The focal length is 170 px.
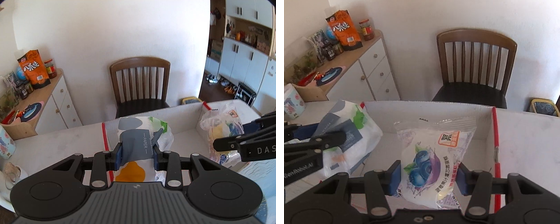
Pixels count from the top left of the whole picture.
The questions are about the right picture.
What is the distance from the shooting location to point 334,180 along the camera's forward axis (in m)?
0.08

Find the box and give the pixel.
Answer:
[432,111]

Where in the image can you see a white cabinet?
[370, 69]

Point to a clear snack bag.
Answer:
(432,151)

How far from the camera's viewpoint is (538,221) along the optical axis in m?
0.04

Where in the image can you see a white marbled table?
(543, 142)

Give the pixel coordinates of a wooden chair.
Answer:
(475, 62)

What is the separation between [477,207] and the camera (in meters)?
0.06

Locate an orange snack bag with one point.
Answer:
[343, 29]

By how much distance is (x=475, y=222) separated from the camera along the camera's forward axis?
4.6cm

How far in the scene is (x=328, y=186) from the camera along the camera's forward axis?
7.3 centimetres

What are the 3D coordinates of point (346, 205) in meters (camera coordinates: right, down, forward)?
(-0.031, 0.037, 0.054)

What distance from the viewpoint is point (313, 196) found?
0.185 ft

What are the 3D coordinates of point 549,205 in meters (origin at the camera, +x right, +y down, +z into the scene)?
(0.052, 0.037, 0.044)

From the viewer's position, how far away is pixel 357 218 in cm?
4.8

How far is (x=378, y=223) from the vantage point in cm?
4.8
